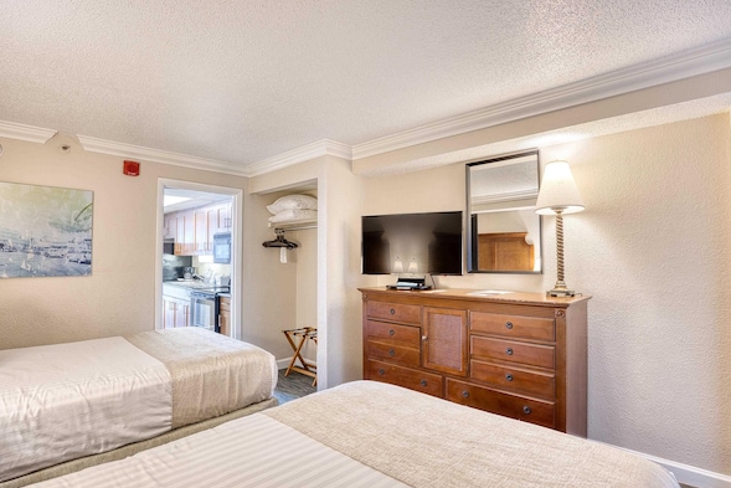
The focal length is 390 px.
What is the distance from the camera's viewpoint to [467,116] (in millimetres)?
2872

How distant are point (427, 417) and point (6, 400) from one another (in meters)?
2.00

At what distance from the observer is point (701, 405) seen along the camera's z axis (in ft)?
7.44

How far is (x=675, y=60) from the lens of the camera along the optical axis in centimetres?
208

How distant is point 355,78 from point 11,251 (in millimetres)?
3071

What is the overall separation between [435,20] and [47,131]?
3.29m

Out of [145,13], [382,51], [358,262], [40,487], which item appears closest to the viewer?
[40,487]

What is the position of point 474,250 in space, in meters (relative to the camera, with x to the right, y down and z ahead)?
(0.91, 0.05, 3.21)

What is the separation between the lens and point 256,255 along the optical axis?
457cm

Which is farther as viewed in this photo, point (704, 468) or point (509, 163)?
point (509, 163)

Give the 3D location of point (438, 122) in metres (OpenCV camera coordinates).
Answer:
(0.57, -0.95, 3.03)

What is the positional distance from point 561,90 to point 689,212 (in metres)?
1.07

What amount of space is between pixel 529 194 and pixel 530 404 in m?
1.51

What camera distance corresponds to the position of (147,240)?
12.5 feet

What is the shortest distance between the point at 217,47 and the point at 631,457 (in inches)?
95.7

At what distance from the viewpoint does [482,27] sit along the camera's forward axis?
1.83 metres

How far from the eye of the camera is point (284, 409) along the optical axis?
1550 millimetres

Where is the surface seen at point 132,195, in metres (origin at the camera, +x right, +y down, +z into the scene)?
(-2.25, -0.46, 3.72)

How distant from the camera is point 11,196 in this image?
3.10m

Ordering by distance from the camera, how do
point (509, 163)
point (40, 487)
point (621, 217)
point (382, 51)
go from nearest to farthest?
point (40, 487)
point (382, 51)
point (621, 217)
point (509, 163)

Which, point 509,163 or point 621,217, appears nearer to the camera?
point 621,217

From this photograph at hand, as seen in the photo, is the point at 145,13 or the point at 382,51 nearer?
the point at 145,13

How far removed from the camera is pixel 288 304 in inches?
193
